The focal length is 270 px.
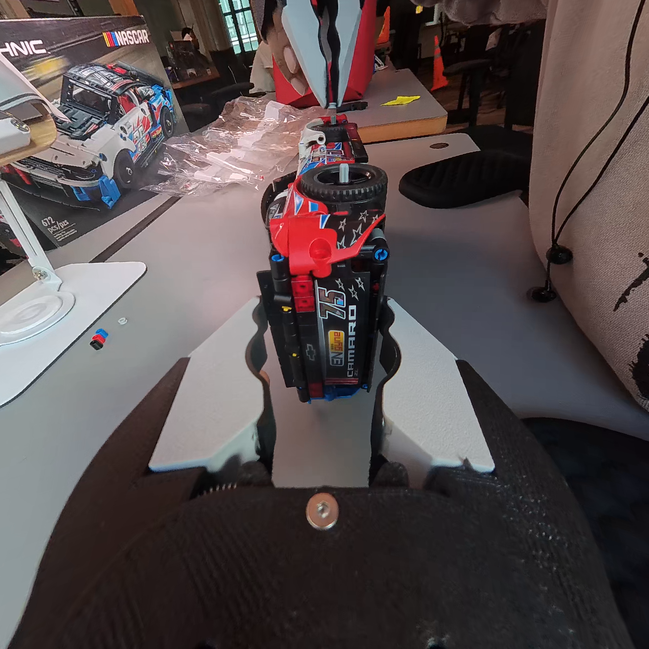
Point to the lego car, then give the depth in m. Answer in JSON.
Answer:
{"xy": [326, 281], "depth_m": 0.114}

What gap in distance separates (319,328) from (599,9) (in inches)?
10.44

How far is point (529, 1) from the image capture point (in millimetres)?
279

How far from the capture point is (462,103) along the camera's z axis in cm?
314.9

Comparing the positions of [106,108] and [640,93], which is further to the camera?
[106,108]

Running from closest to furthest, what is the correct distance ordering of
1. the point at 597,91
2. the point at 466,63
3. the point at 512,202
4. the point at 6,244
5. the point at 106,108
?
the point at 597,91, the point at 512,202, the point at 6,244, the point at 106,108, the point at 466,63

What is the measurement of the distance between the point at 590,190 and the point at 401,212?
0.220 meters

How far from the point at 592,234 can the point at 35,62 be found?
71.5 centimetres

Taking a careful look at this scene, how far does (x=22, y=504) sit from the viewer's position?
6.87 inches

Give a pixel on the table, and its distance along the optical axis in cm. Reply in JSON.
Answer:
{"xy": [175, 245], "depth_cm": 40.7}

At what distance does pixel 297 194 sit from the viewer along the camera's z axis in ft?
0.416

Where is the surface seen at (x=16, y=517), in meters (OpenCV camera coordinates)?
(-0.192, 0.120, 0.170)

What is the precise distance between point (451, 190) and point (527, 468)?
384mm

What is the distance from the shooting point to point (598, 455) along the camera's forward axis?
133 millimetres

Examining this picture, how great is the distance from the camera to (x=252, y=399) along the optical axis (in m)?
0.077

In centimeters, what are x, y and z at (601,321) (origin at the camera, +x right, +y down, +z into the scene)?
(18.1, -0.2, 17.8)

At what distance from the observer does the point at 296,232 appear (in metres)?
0.108

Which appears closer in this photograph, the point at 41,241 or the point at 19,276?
the point at 19,276

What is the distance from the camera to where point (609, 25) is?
16.1cm
